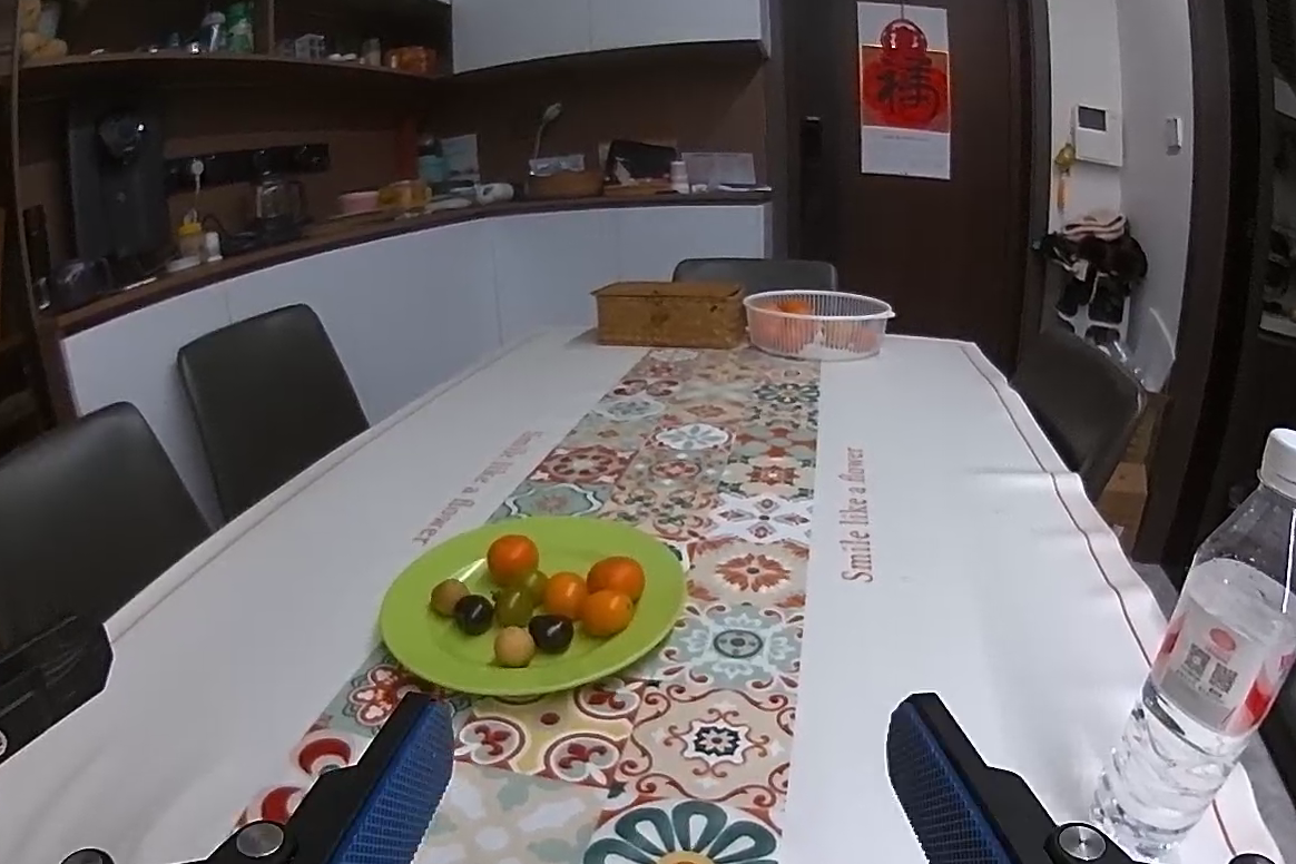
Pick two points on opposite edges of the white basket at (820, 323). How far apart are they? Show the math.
Physical size ≈ 23.4 cm
Edges: (746, 326), (886, 326)
Apparent size = 886 − 746 = 140 px
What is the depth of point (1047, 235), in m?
1.93
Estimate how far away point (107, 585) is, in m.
0.71
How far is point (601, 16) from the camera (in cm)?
168.4
